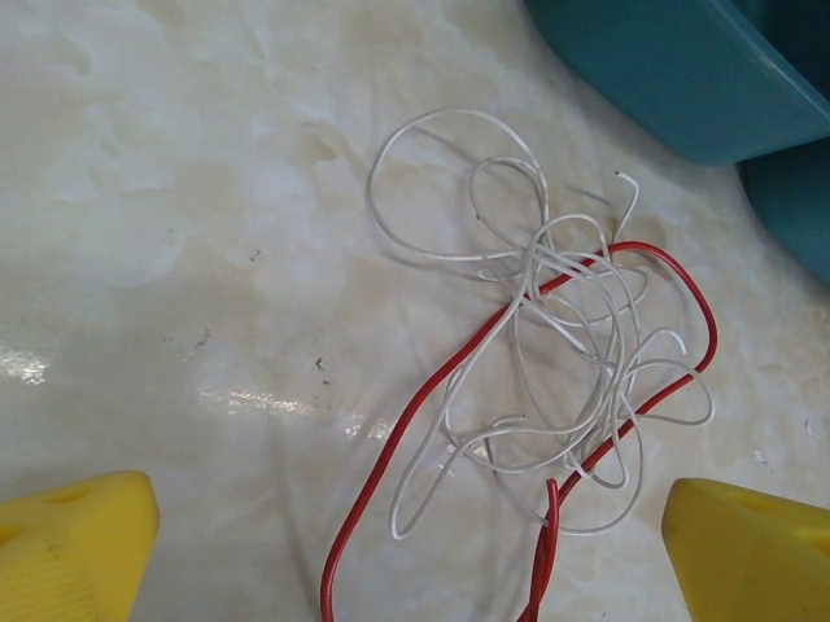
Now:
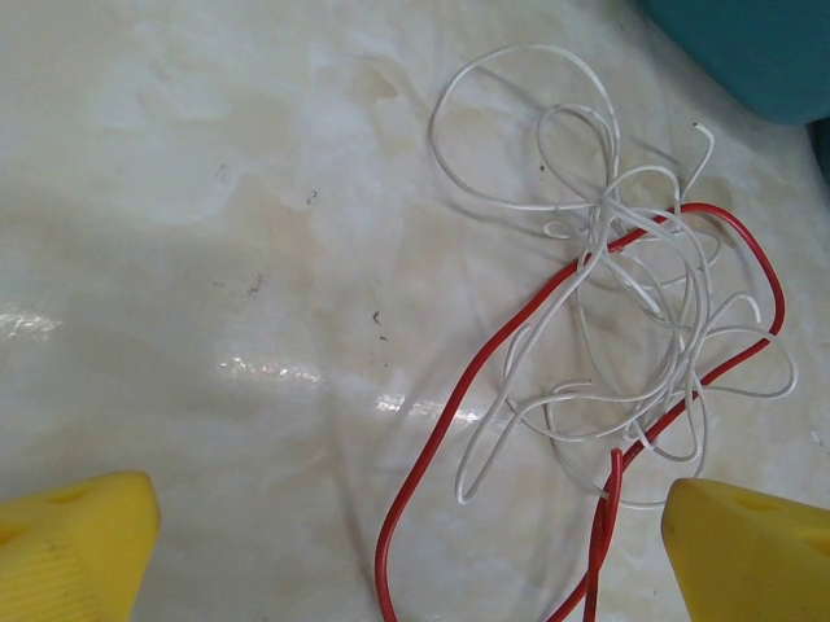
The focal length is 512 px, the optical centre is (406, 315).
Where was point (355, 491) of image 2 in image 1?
[302, 529]
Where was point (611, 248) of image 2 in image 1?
[542, 290]
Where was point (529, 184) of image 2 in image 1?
[466, 232]
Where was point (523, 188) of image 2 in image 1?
[460, 236]
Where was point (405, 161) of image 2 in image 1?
[344, 217]
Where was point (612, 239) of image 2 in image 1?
[546, 280]
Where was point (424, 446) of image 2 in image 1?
[368, 483]
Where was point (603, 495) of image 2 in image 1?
[545, 523]
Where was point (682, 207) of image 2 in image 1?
[614, 247]
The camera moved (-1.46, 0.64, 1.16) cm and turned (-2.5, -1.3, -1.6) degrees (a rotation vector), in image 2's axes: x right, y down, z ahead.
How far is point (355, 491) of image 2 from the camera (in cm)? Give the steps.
Same point in image 1: (302, 529)
Lens distortion: small
Without the rotation = (302, 529) rotated by (2.5, 1.3, 1.6) degrees = (310, 500)
Disparity in x = 310 - 355 = -45 px
Pixels from centre = 310 - 406 = -96 px
Depth = (focal length * move right - pixels from centre * move ahead) / disparity = (512 * (-1.46) - (-96) * 1.16) / (-45) = (-747.52 - (-111.36)) / (-45) = -636.16 / (-45) = 14.1 cm
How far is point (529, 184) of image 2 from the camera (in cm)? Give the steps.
Same point in image 1: (466, 232)
Lens distortion: small
Without the rotation = (466, 232) rotated by (2.5, 1.3, 1.6) degrees = (481, 211)
Disparity in x = 481 - 529 = -48 px
Pixels from centre = 481 - 406 = 75 px
Depth = (focal length * move right - pixels from centre * move ahead) / disparity = (512 * (-1.46) - 75 * 1.16) / (-48) = (-747.52 - 87) / (-48) = -834.52 / (-48) = 17.4 cm
